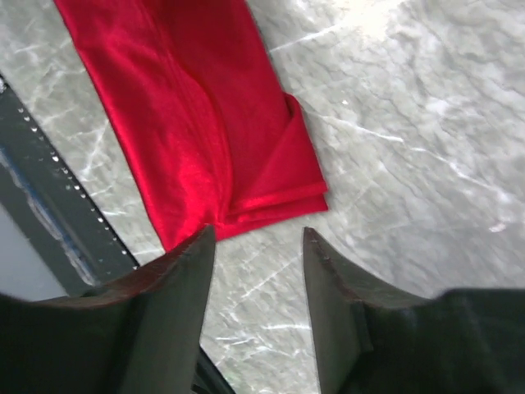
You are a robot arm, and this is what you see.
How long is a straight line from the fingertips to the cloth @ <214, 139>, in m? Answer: 0.132 meters
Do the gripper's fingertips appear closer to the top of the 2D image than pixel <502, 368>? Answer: yes
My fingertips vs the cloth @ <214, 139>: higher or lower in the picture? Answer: lower
